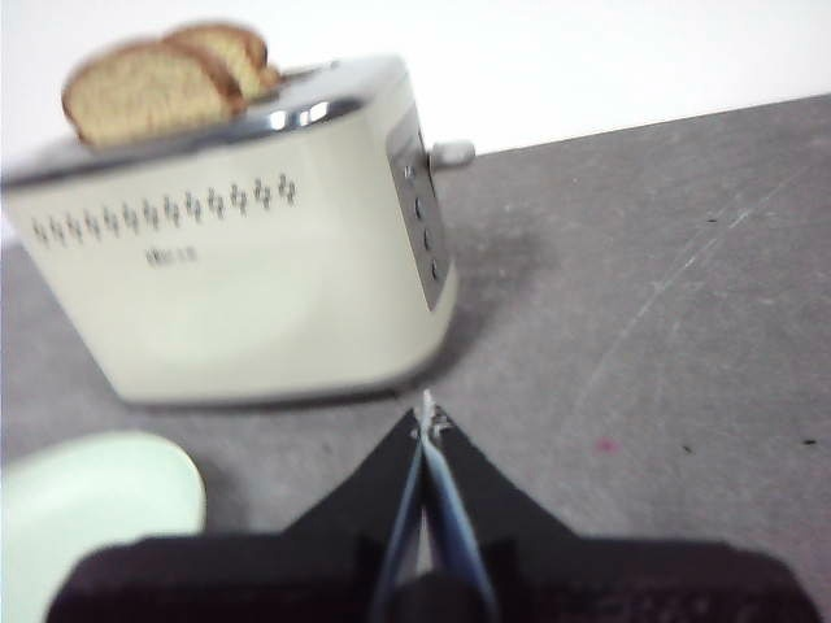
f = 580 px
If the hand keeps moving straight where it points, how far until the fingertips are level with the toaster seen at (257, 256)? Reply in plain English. 7.6in from the fingertips.
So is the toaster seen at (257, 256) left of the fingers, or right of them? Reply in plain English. From what I can see, left.
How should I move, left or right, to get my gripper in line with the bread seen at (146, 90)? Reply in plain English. For the bread seen at (146, 90), it's left.
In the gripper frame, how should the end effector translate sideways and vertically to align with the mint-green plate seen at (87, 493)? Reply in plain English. You'd move 7.9in left and 6.2in down.
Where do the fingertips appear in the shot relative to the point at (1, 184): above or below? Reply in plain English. The fingertips appear below the point at (1, 184) in the shot.
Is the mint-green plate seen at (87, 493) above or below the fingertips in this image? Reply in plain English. In the image, the mint-green plate seen at (87, 493) is below the fingertips.
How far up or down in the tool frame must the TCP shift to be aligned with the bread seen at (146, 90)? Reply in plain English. Move 2.7in up.
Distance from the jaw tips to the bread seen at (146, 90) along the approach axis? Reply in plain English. 8.7in from the fingertips.
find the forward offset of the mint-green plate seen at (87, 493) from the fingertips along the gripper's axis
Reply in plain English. Something like 6.8in.
